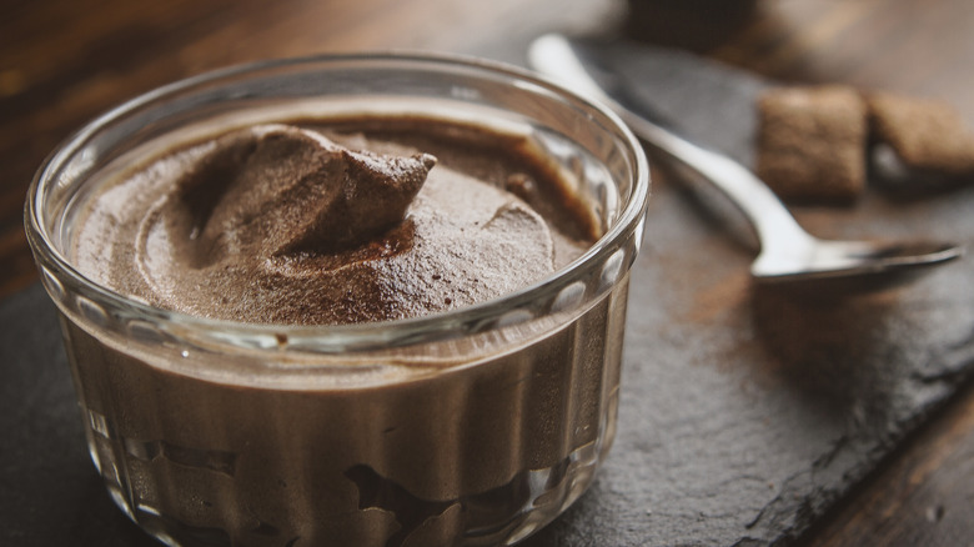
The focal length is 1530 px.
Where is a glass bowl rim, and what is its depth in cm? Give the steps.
Location: (355, 330)
Opposite edges: (30, 235), (644, 205)
Apparent span = √((644 − 30)² + (235 − 205)²) = 615 px
Actual span ≈ 8.4 cm
Depth = focal length × actual span ÷ apparent span = 1530 × 8.4 ÷ 615 = 20.9 cm
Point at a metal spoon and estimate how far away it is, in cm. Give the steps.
Location: (746, 191)
Opposite edges: (528, 53), (910, 270)
Apparent span = √((910 − 528)² + (270 − 53)²) = 439 px
Actual span ≈ 8.5 cm
Depth = focal length × actual span ÷ apparent span = 1530 × 8.5 ÷ 439 = 29.6 cm
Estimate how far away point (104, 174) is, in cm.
24.8
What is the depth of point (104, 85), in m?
0.351
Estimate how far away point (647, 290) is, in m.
0.285
